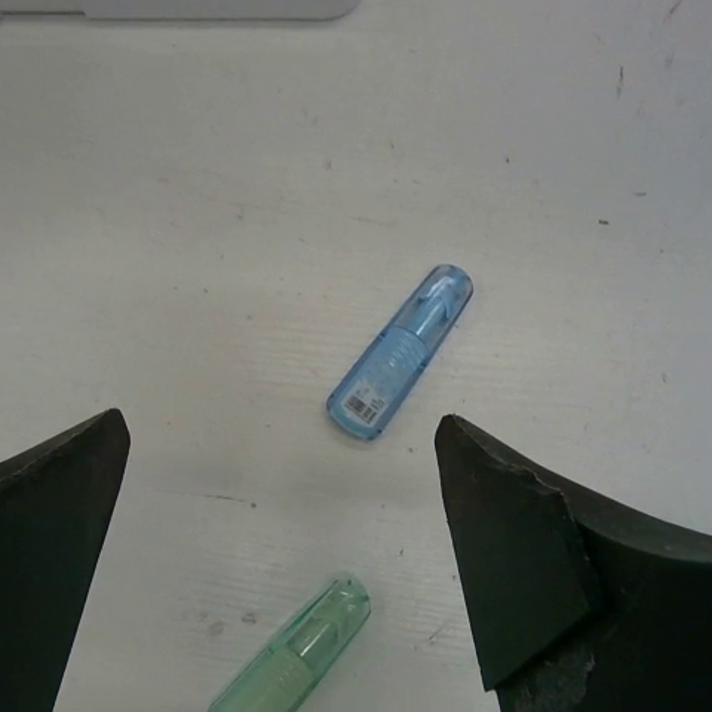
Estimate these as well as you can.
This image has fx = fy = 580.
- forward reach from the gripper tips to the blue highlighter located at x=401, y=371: 7.1cm
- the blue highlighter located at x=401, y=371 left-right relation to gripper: right
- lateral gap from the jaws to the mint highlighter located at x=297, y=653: 0.4cm to the right
